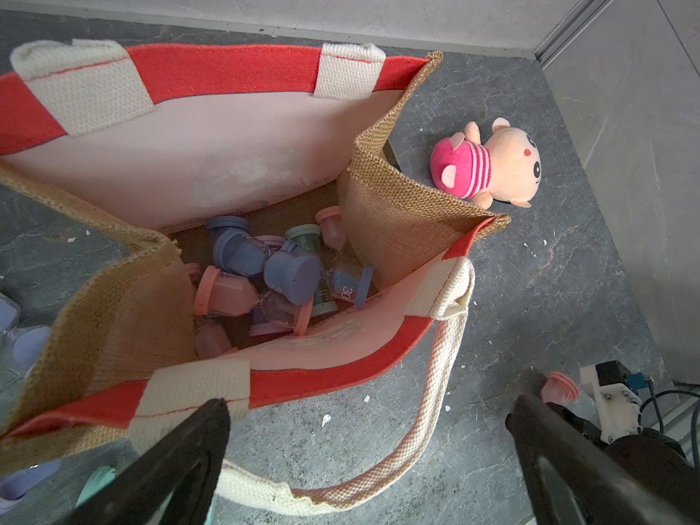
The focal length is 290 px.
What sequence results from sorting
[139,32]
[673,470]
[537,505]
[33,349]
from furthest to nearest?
[139,32] → [33,349] → [673,470] → [537,505]

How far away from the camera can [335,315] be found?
34.7cm

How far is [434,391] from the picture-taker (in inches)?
7.08

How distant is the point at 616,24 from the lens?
505mm

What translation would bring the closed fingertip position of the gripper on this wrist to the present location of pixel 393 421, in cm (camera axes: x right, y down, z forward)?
(4.7, 13.5, 26.7)

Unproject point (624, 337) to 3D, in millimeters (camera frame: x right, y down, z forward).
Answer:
(496, 127, 498)

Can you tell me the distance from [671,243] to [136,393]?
79.3 centimetres

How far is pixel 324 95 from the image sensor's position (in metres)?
0.186

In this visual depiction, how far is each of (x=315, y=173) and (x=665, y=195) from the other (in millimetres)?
652

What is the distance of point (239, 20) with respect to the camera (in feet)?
1.410

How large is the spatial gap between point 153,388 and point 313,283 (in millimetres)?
172

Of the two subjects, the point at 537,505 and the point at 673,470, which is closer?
the point at 537,505

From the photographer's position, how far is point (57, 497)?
0.280 metres

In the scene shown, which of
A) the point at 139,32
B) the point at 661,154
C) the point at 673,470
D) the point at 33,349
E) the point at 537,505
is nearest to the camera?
the point at 537,505

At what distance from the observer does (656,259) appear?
1.738 feet

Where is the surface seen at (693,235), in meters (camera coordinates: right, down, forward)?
(0.620, -0.045, 0.482)

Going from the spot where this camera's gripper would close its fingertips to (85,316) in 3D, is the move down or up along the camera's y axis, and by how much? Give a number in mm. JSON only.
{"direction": "up", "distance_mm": 28}

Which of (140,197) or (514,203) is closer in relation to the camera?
(140,197)

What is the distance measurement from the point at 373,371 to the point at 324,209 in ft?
0.845

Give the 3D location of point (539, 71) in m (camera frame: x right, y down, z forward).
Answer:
(0.427, -0.402, 0.614)

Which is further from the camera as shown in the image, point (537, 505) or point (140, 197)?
point (140, 197)

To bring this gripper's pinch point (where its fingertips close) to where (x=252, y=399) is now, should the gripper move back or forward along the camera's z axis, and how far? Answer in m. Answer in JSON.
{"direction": "forward", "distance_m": 0.023}

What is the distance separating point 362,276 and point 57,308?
11.71 inches

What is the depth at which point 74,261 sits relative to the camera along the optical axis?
0.319m

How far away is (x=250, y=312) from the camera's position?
32.3cm

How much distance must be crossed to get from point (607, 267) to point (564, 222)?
12.0cm

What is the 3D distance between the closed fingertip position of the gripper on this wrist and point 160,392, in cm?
8.2
